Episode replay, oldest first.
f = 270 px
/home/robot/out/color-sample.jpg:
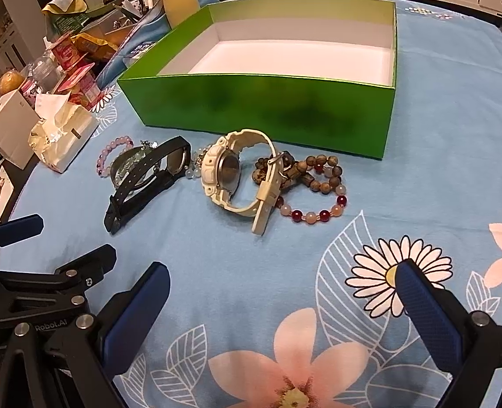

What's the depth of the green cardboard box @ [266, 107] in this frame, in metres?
0.206

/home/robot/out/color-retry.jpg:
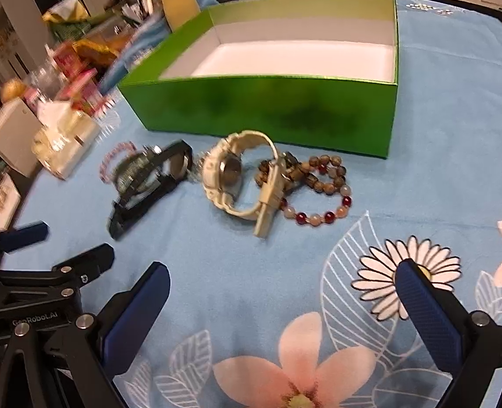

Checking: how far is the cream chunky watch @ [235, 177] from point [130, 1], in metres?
0.606

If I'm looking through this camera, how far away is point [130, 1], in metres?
0.469

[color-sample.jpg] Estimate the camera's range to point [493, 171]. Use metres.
0.168

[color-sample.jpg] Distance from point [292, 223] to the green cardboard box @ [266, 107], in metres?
0.094

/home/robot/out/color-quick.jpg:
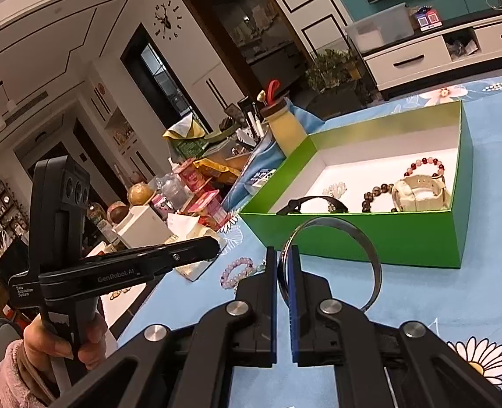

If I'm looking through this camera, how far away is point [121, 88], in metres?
3.512

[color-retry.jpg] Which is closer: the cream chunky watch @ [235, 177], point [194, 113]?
cream chunky watch @ [235, 177]

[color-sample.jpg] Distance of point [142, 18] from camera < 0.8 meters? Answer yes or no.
yes

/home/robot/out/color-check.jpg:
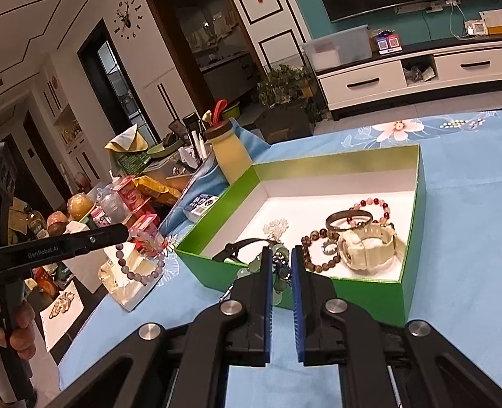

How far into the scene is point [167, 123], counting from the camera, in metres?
3.052

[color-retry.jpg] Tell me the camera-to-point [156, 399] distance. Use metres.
0.151

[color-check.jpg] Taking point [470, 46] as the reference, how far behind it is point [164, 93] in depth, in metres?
1.717

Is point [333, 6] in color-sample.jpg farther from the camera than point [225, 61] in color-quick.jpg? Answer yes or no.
no

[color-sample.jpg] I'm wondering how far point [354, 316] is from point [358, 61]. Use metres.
0.285

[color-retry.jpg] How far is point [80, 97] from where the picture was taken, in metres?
0.356

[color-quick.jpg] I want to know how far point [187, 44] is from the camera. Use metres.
2.652

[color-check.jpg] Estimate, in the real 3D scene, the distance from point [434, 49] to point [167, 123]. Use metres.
2.839

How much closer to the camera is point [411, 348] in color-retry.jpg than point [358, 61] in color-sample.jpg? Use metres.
0.152

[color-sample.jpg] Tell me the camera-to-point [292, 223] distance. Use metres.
0.197

